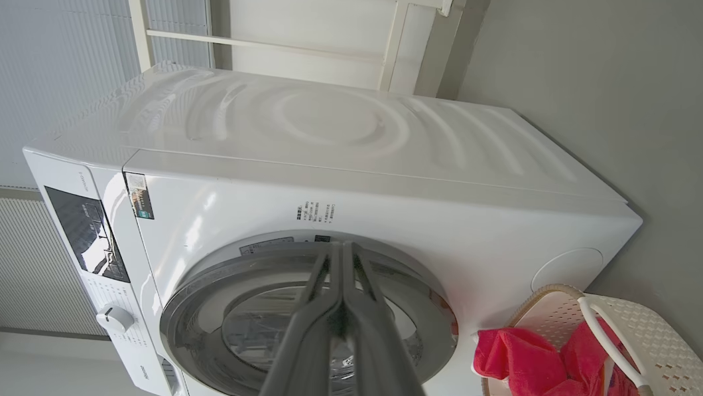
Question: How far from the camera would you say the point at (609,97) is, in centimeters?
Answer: 55 cm

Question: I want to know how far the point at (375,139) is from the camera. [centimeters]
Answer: 55 cm

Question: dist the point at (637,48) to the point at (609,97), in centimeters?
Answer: 8 cm

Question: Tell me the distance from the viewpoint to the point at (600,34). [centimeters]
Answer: 58 cm

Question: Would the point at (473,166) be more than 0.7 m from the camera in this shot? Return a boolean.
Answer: false

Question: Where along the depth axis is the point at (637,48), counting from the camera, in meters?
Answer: 0.50 m

